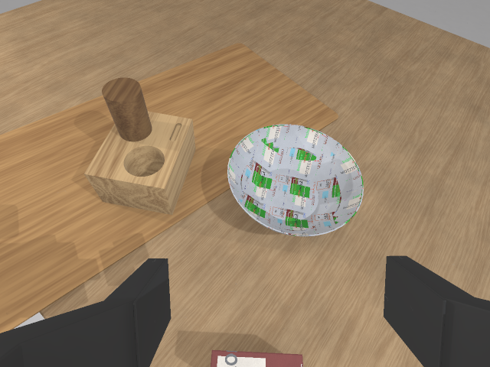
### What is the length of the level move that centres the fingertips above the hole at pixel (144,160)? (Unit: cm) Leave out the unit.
21

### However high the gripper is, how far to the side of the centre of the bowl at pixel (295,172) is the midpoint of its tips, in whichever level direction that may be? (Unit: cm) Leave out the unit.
18

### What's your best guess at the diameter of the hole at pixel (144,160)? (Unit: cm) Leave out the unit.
4

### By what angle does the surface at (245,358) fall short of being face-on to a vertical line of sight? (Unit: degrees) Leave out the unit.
0

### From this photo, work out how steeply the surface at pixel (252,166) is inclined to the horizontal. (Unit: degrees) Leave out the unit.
44

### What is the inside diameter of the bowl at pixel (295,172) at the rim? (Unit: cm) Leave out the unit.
16

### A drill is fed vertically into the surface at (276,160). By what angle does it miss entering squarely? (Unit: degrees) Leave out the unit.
41

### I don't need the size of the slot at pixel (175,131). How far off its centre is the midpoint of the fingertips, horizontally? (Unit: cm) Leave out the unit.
23

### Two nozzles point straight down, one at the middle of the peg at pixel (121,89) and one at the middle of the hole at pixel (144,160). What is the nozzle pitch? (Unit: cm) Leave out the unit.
5

